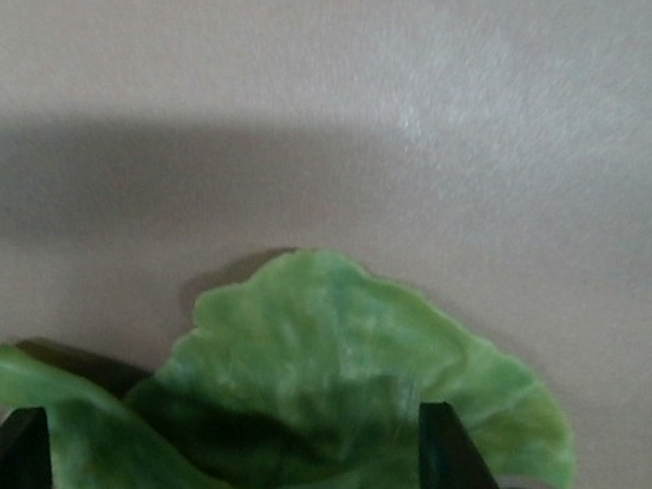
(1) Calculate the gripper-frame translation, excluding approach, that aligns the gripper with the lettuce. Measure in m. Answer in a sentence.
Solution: The horizontal and vertical correction to target the lettuce is 0.007 metres right and 0.007 metres down.
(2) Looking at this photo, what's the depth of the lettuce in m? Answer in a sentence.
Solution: In this image, the depth of the lettuce is roughly 0.157 metres.
